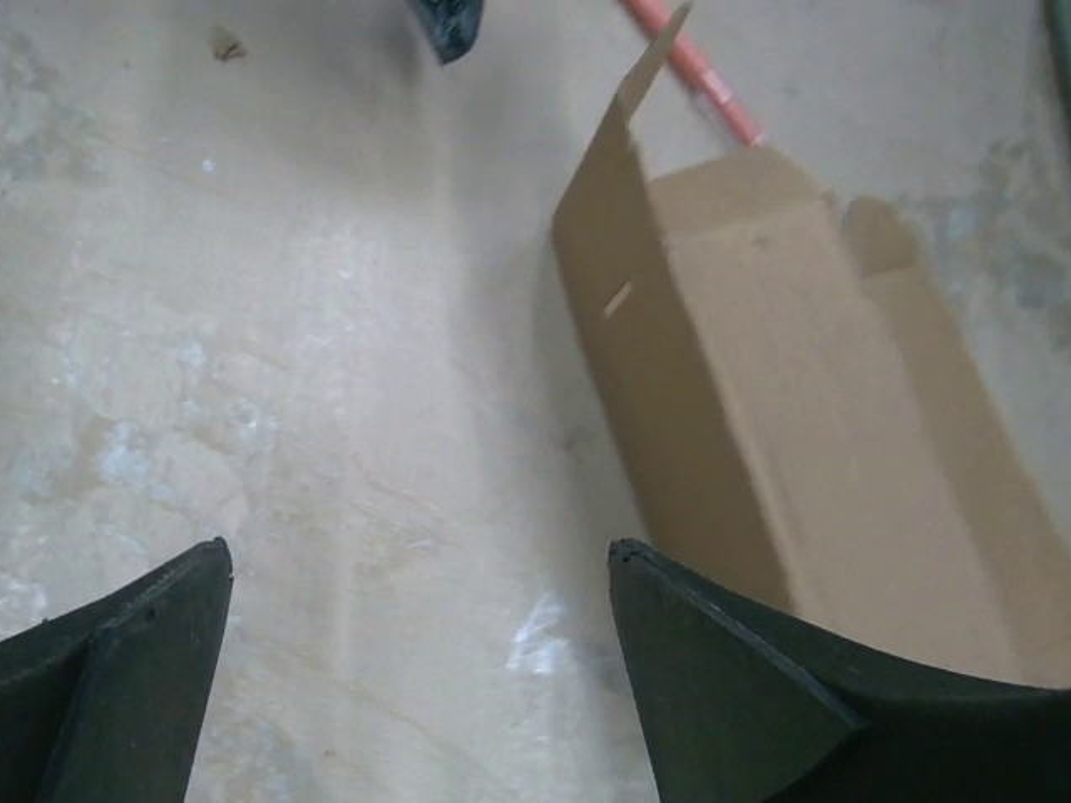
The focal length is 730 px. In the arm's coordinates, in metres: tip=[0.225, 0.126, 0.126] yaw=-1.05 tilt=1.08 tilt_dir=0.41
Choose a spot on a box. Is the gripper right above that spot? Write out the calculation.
Box: at (837, 492)
Going straight down, the gripper lands at: (354, 566)
Error right in the image ≈ 0.120 m
Error up in the image ≈ 0.016 m
Image right, in the arm's axes = (cos(yaw), sin(yaw)) = (cos(-1.05), sin(-1.05)) = (0.498, -0.867)
Image up, in the arm's axes = (-sin(yaw), cos(yaw)) = (0.867, 0.498)
Move = error right × image right + error up × image up = 0.120 × (0.498, -0.867) + 0.016 × (0.867, 0.498) = (0.074, -0.096) m
New position = tip + move = (0.225, 0.126) + (0.074, -0.096) = (0.299, 0.030) m
Distance to move = √(0.074² + (-0.096)²) = 0.121 m
Lined up (within 0.02 m)? 0.121 ≥ 0.02, so no
